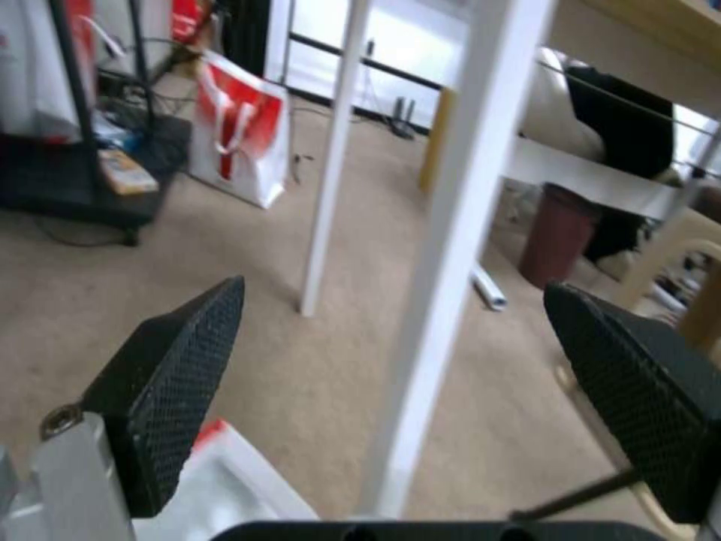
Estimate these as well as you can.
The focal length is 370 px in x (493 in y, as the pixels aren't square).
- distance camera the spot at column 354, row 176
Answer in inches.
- around 70.3 in
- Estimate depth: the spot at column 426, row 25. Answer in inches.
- around 110.5 in
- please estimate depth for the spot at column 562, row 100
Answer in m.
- around 1.583 m
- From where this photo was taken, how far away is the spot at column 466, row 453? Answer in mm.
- around 704 mm
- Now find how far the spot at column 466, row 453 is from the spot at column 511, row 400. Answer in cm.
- around 22.1 cm
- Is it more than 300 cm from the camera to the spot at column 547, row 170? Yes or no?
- no
